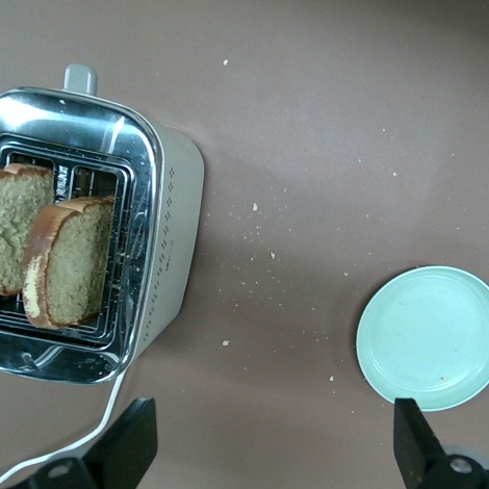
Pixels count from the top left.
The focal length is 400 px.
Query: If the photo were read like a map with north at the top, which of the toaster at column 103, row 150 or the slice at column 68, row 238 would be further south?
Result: the slice
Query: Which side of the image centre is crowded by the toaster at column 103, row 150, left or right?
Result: left
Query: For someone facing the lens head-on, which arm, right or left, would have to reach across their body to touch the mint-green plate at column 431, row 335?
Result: right
